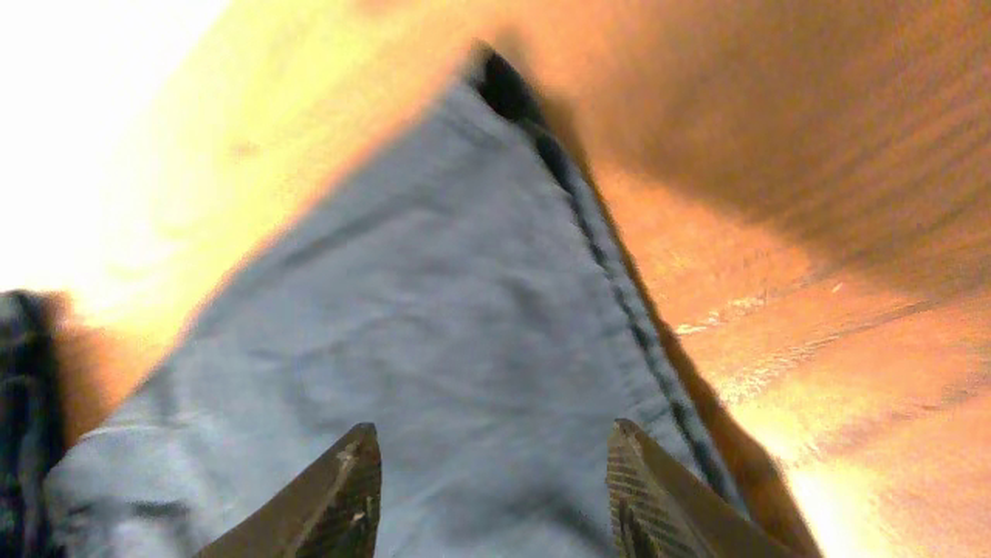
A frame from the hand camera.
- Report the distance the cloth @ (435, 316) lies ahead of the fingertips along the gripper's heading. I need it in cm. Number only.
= 12.2
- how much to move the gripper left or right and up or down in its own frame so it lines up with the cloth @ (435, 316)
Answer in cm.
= 2.5 to the left, 3.7 down
